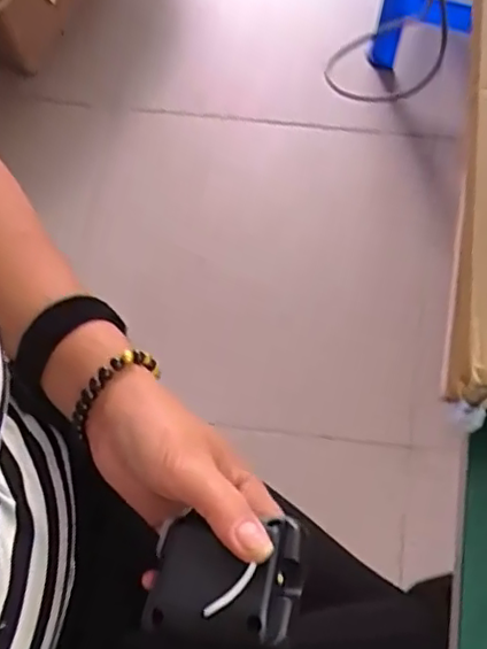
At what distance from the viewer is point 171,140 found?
1.699 metres

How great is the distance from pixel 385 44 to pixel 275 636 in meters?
1.370

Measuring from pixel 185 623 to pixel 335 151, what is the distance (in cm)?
126.9

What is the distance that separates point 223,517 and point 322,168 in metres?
1.278

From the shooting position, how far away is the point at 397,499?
111.2 cm

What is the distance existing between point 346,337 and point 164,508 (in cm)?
137.2

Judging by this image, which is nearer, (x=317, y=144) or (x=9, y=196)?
(x=9, y=196)

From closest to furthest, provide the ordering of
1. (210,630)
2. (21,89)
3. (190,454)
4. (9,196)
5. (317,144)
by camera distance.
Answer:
(210,630) → (190,454) → (9,196) → (317,144) → (21,89)

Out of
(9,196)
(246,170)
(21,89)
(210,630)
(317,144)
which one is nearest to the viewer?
(210,630)

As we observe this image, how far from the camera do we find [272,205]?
164.8cm

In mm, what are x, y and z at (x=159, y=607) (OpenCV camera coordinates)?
(-39, 127, 293)

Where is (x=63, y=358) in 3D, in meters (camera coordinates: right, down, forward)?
(-0.097, 0.021, 0.386)

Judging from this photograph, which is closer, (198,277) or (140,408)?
(140,408)

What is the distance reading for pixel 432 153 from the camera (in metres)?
1.362

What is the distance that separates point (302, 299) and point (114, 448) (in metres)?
1.474

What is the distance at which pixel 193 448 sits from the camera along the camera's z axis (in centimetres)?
33.1

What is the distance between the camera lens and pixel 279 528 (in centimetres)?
30.6

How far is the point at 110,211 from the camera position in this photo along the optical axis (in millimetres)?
1939

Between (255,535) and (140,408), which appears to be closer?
(255,535)

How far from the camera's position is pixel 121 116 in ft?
5.699

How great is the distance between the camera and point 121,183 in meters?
1.866

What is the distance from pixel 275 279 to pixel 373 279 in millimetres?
279

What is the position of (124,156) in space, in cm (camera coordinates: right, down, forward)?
(-28.2, -39.0, 181.0)
